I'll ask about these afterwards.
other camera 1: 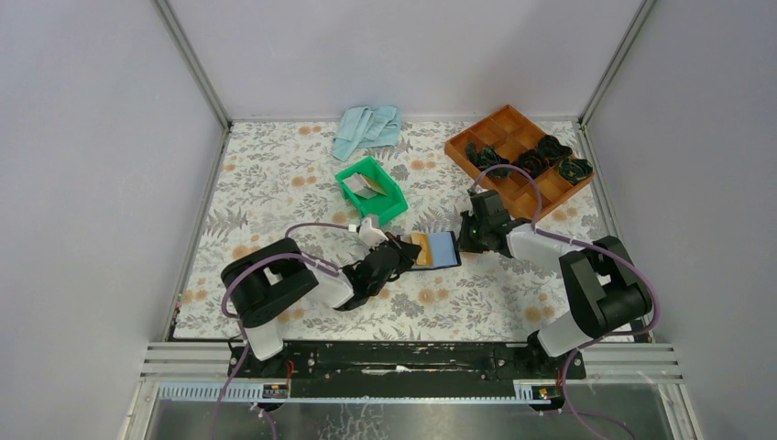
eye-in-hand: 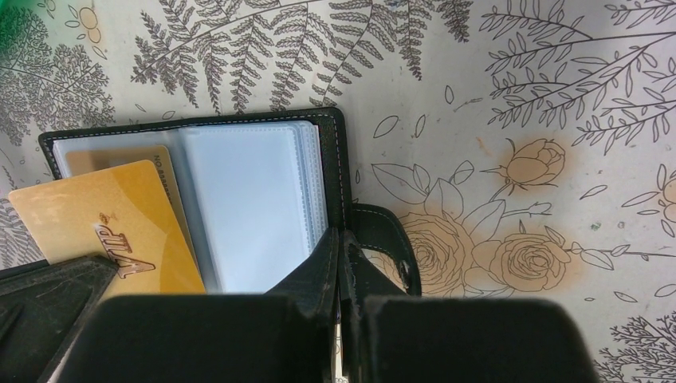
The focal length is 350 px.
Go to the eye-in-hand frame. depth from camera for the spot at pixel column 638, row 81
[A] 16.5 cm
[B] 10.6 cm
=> B
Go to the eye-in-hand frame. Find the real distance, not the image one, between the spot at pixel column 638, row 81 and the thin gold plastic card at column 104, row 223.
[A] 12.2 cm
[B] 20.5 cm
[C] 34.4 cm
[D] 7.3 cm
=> B
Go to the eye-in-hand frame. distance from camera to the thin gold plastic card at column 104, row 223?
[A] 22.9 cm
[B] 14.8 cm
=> B
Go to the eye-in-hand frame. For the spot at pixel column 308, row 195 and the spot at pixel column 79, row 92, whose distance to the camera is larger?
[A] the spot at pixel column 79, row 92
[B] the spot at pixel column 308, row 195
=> A
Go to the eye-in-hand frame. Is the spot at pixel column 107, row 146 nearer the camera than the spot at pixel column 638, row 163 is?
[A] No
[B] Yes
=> A
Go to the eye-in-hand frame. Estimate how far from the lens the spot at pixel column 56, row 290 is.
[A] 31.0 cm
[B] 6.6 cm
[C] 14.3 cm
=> C
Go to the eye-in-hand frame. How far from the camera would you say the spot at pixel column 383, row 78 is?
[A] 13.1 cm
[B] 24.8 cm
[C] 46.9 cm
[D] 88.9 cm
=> A
